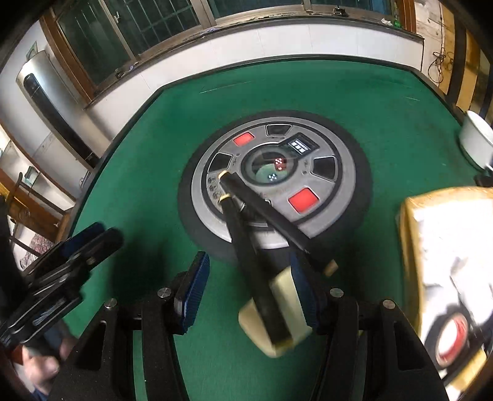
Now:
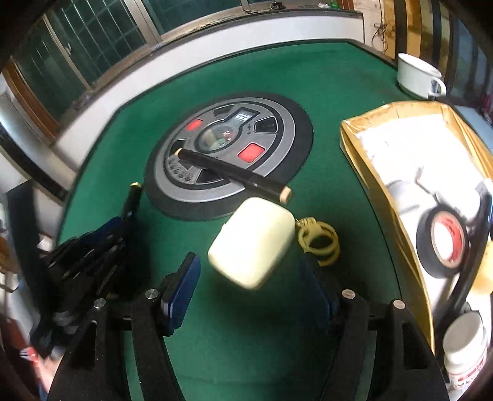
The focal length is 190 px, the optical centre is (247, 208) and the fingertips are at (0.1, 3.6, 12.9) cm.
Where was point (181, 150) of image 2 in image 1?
[226, 174]
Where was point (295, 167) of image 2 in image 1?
[346, 232]
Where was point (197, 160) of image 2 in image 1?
[242, 192]
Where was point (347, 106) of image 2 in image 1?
[407, 163]
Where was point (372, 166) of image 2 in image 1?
[420, 260]
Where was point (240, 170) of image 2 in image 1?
[290, 225]
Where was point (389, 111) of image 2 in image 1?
[452, 193]
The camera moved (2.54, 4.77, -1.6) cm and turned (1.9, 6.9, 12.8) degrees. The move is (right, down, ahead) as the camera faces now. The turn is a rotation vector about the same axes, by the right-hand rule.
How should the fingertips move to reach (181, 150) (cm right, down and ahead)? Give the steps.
In image 1: (226, 174)
Lens distortion: too large to triangulate
Depth by eye ~ 21.5 cm
Right of the camera ~ -8.0 cm
Down from the camera ~ -7.1 cm
From the fingertips = (right, down, depth) - fingertips = (-8.0, -7.1, 21.5) - (0.1, 3.6, 12.9) = (-8.1, -10.7, 8.6) cm
Between the fingers? no
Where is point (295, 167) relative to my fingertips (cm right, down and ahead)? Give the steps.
In image 1: (346, 232)
Lens distortion: significant, but it mostly cancels in the depth
Corrected for the turn = (346, 232) rotated by (-1.9, -6.9, -12.8) degrees = (322, 218)
Parallax in y = 218 - 167 = 51 px
Pixels from centre = 218 - 208 = 10 px
Depth = (focal length * move down - pixels from centre * move ahead) / parallax = (190 * 4.77 - 10 * (-1.6)) / 51 = (906.3 - (-16)) / 51 = 922.3 / 51 = 18.1 cm
Right of the camera ~ 4.8 cm
Down from the camera ~ -4.1 cm
From the fingertips = (right, down, depth) - fingertips = (4.8, -4.1, 18.1) - (0.1, 3.6, 12.9) = (4.7, -7.7, 5.2) cm
Between the fingers? no
